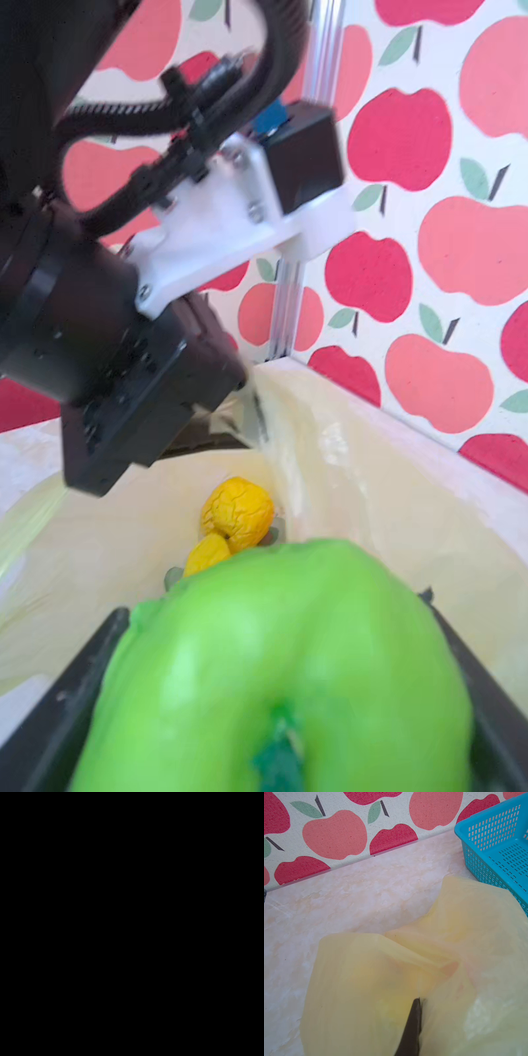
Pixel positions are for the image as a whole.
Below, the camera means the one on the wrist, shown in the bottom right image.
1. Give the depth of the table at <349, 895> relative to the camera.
approx. 47.6 centimetres
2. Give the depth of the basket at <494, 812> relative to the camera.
approx. 33.8 centimetres
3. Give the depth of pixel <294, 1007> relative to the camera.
approx. 36.4 centimetres
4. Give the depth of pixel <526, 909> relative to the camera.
approx. 23.1 centimetres
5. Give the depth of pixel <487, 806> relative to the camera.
approx. 48.9 centimetres
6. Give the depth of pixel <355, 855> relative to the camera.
approx. 56.6 centimetres
